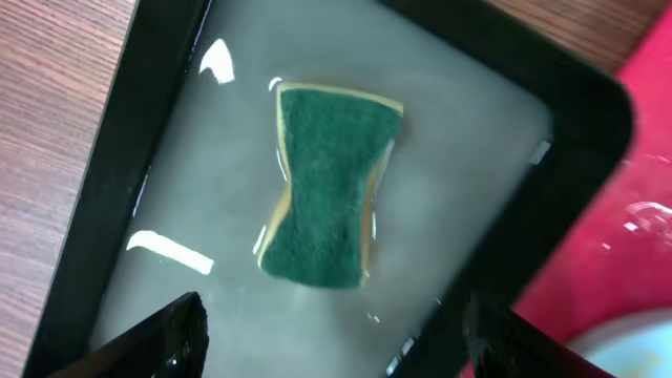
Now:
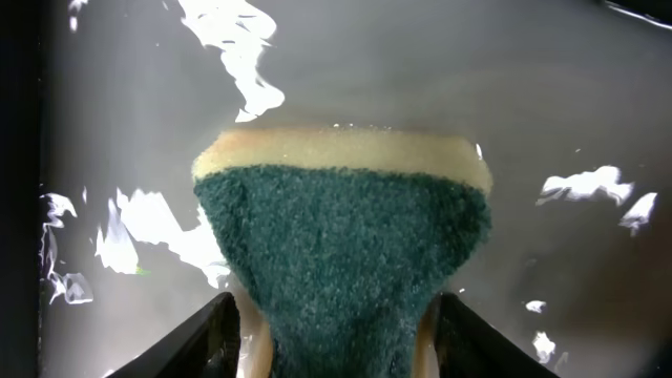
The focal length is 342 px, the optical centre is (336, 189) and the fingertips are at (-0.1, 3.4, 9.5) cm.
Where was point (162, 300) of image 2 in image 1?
[225, 176]
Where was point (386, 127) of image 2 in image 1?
[364, 91]
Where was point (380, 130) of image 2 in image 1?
[360, 90]
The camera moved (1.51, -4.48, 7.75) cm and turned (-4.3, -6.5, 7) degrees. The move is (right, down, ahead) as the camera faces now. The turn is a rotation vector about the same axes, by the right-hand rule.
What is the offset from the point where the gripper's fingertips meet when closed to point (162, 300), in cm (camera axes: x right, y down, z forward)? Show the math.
In image 1: (225, 176)
Lens distortion: small
With the camera's turn undone = (225, 176) rotated by (4.3, 6.5, -7) degrees = (264, 162)
Disparity in y = 162 - 300 = -138 px
Pixels from centre = 162 - 189 = -27 px
Depth = (focal length · move down - pixels from centre · move ahead) / disparity = (342 · (-4.48) - (-27) · 7.75) / (-138) = (-1532.16 - (-209.25)) / (-138) = -1322.91 / (-138) = 9.6 cm
Right of the camera = (x - centre x) · depth / focal length = (162 - 336) · 9.6 / 342 = -4.9 cm
Down from the camera = (y - centre y) · depth / focal length = (300 - 189) · 9.6 / 342 = 3.1 cm
From the fingertips = (right, down, depth) - fingertips = (-4.9, 3.1, 9.6) - (-0.1, 3.4, 9.5) = (-4.8, -0.3, 0.1) cm
Between the fingers? maybe
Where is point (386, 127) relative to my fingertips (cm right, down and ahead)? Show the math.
In image 1: (364, 91)
Lens distortion: small
With the camera's turn undone = (364, 91) rotated by (4.3, 6.5, -7) degrees = (390, 56)
Disparity in y = 56 - 127 = -71 px
Pixels from centre = 56 - 189 = -133 px
Depth = (focal length · move down - pixels from centre · move ahead) / disparity = (342 · (-4.48) - (-133) · 7.75) / (-71) = (-1532.16 - (-1030.75)) / (-71) = -501.41 / (-71) = 7.1 cm
Right of the camera = (x - centre x) · depth / focal length = (386 - 336) · 7.1 / 342 = 1.0 cm
Down from the camera = (y - centre y) · depth / focal length = (127 - 189) · 7.1 / 342 = -1.3 cm
From the fingertips = (right, down, depth) - fingertips = (1.0, -1.3, 7.1) - (-0.1, 3.4, 9.5) = (1.1, -4.7, -2.4) cm
Between the fingers? no
